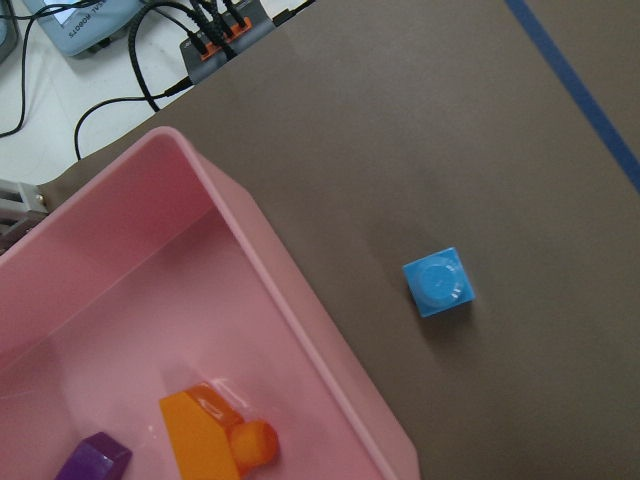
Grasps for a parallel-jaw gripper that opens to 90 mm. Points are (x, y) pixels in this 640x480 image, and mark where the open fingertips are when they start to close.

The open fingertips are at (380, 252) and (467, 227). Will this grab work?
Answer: No

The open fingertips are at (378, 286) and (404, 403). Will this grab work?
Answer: No

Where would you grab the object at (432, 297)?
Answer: [[394, 297], [481, 265]]

